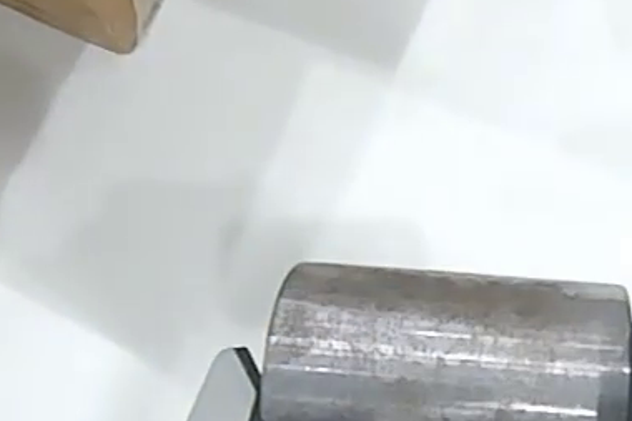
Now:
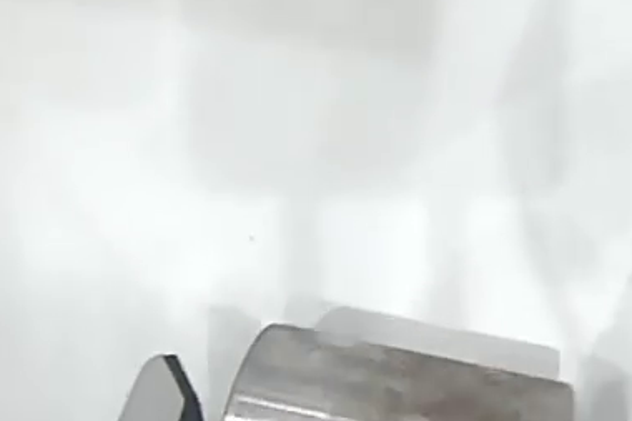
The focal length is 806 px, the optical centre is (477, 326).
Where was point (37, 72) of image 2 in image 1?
[443, 147]
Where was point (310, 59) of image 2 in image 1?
[580, 171]
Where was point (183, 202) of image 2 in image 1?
[504, 226]
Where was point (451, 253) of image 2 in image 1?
out of view
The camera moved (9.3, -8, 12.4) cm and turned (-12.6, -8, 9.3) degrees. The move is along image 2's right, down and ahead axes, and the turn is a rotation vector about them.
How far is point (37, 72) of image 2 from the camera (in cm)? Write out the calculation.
In image 1: (443, 147)
Lens distortion: too large to triangulate
Estimated depth ~ 14.7 cm
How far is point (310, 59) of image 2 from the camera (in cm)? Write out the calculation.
In image 1: (580, 171)
Lens distortion: small
With the camera's turn undone = (580, 171) rotated by (12.6, 8, -9.3) degrees = (664, -57)
Shift in x = 664 - 310 = 354 px
Pixels from centre = 664 - 477 = 187 px
Depth = (focal length * move right - pixels from centre * move ahead) / shift = (806 * 9.3 - 187 * 12.4) / 354 = (7495.8 - 2318.8) / 354 = 5177 / 354 = 14.6 cm
